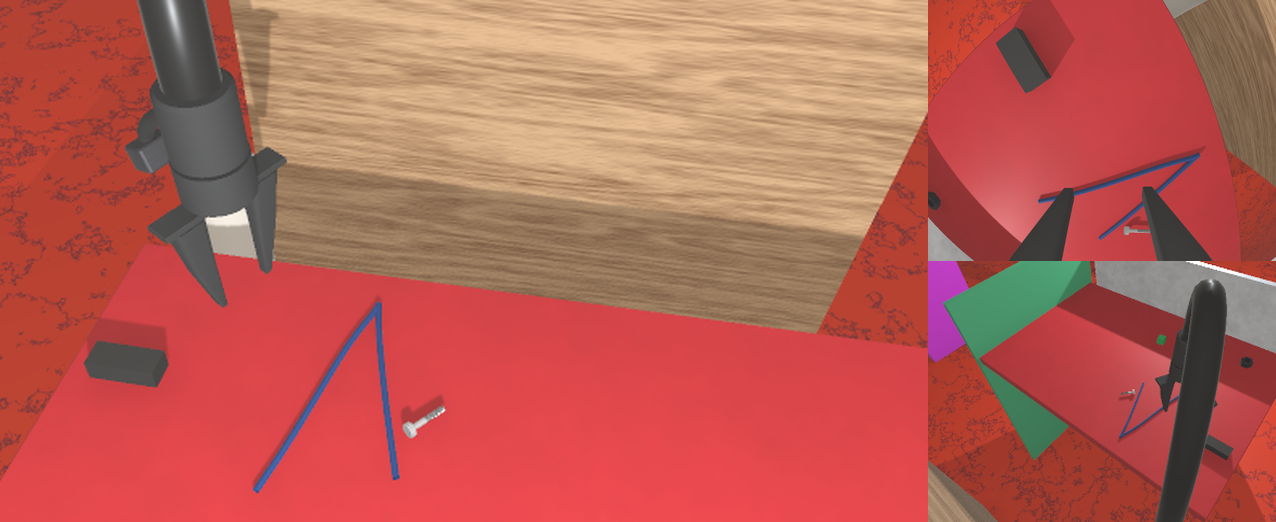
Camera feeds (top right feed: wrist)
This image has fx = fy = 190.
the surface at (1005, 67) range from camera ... 19 cm
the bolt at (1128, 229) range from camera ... 26 cm
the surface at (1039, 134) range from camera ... 22 cm
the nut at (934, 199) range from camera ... 24 cm
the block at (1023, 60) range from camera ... 17 cm
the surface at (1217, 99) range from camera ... 83 cm
